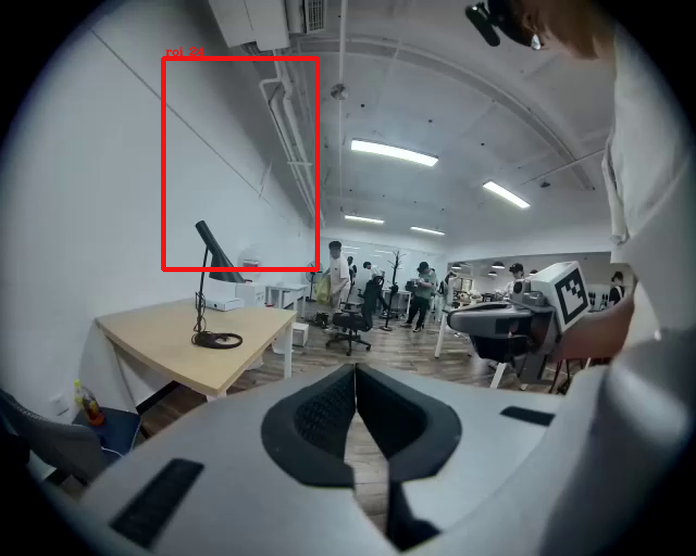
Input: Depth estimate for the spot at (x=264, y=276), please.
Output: 2.76 m
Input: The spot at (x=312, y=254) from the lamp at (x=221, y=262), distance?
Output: 5.02 m
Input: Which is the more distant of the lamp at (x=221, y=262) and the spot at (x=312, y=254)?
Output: the spot at (x=312, y=254)
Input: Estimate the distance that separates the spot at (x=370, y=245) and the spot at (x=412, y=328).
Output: 2.97 m
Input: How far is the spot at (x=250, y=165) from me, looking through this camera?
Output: 1.72 m
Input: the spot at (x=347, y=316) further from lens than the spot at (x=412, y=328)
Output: no
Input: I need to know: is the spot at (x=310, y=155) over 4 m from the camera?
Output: no
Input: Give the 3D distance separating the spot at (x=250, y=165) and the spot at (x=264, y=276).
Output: 1.80 m
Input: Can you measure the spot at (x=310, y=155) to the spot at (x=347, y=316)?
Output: 2.59 m
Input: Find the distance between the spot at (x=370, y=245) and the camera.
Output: 5.39 m
